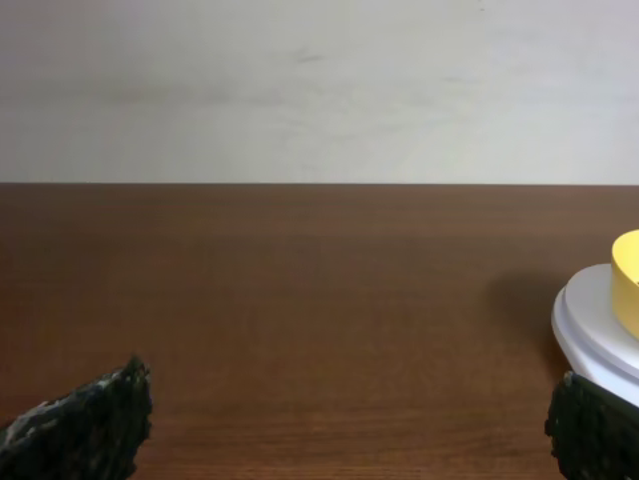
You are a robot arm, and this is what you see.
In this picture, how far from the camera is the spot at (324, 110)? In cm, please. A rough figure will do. 57 cm
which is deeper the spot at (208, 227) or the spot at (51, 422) the spot at (208, 227)
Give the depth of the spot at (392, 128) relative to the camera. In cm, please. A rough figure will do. 58 cm
